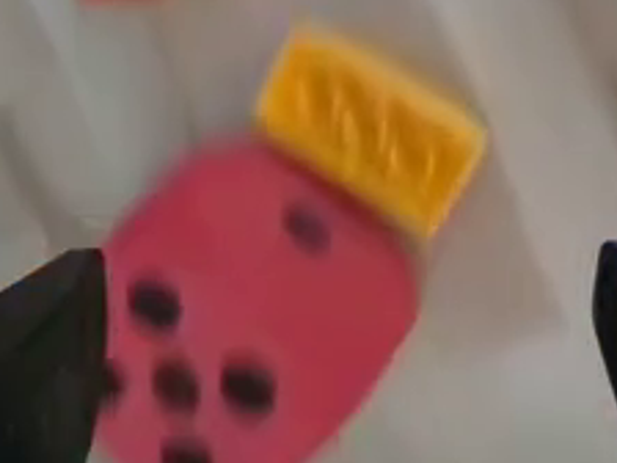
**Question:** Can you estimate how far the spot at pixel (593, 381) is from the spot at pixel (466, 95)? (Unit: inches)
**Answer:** About 3.8 inches, straight-line.

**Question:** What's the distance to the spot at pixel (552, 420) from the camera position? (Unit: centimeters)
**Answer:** Estimated at 29.1 centimeters.

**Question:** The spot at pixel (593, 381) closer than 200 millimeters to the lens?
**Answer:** No.

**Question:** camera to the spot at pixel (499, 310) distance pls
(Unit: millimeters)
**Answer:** Close to 286 millimeters.

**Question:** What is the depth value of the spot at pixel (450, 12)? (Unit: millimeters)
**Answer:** Estimated at 260 millimeters.

